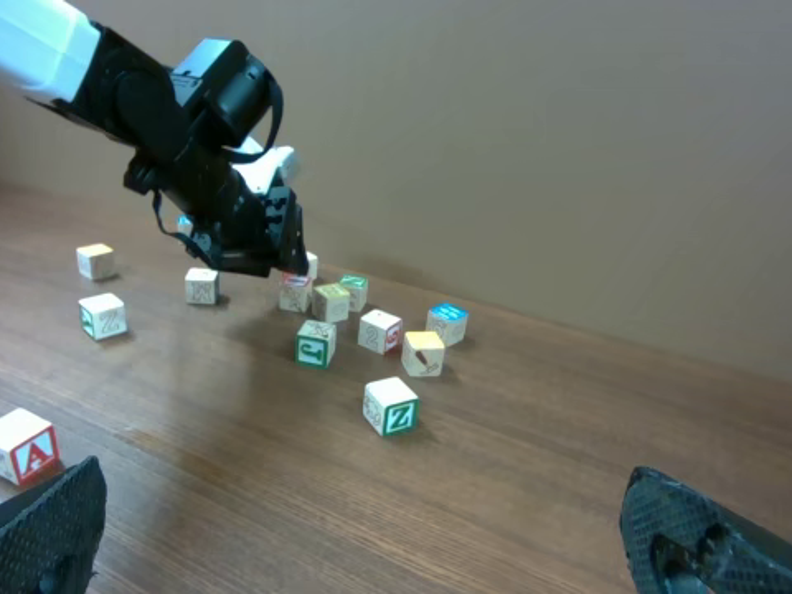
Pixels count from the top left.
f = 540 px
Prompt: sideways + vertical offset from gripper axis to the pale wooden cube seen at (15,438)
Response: 21.1 cm to the left, 14.0 cm down

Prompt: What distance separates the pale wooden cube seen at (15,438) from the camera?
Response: 31.9 cm

